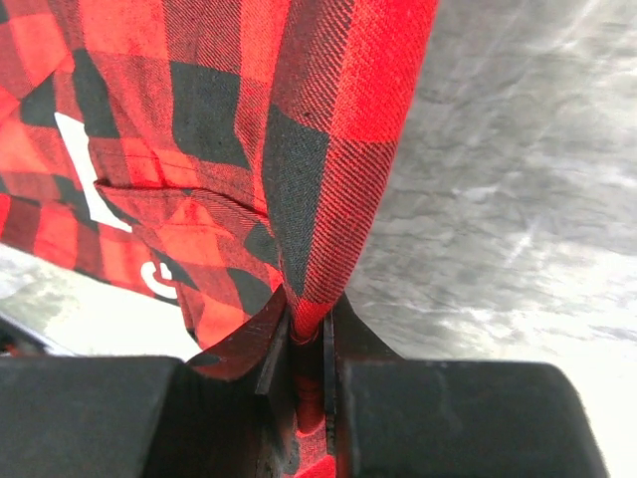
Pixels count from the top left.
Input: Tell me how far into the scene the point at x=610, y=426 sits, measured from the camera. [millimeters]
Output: About 197 mm
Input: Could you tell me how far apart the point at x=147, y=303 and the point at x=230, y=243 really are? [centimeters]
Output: About 15.8 cm
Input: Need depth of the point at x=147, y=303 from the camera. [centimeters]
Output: About 33.0 cm
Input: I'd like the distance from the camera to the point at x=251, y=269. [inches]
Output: About 8.7 in
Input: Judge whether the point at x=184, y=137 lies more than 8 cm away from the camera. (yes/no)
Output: Yes
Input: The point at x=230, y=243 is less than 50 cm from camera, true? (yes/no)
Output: Yes
